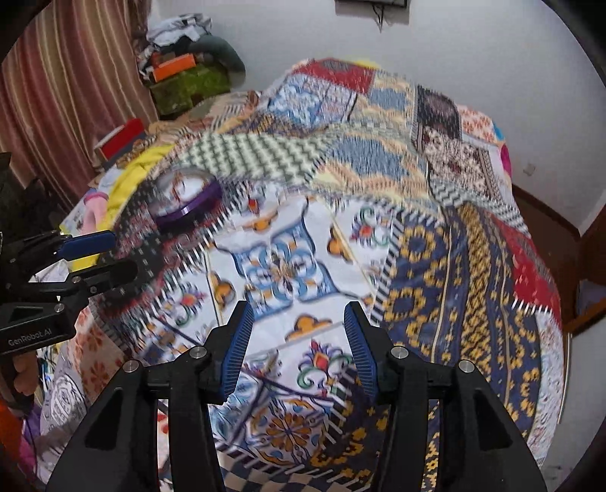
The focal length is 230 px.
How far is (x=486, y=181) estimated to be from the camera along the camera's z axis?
1.277 ft

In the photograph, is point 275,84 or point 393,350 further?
point 275,84

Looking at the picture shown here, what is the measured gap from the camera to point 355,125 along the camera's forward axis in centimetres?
47.4

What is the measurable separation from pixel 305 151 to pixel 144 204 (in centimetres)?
26.2

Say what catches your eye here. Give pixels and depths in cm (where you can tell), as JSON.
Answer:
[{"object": "striped curtain", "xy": [68, 83]}, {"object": "dish", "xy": [188, 203], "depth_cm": 26.0}]

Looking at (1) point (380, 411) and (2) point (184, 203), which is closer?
(1) point (380, 411)

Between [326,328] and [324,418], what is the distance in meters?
0.08

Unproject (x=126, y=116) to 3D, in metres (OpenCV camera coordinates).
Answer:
(-1.255, -0.996, 1.185)

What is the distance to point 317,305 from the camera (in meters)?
0.21

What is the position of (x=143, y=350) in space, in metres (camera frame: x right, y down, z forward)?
(-0.146, 0.097, 0.175)

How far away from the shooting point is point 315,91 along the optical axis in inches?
21.09

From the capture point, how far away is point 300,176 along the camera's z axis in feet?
0.92

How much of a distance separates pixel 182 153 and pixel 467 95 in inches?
58.52

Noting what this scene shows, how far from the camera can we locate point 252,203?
280mm

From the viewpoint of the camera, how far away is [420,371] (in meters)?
0.06

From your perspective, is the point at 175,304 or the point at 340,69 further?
the point at 340,69

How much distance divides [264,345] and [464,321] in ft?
0.56

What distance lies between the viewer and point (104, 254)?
0.974ft
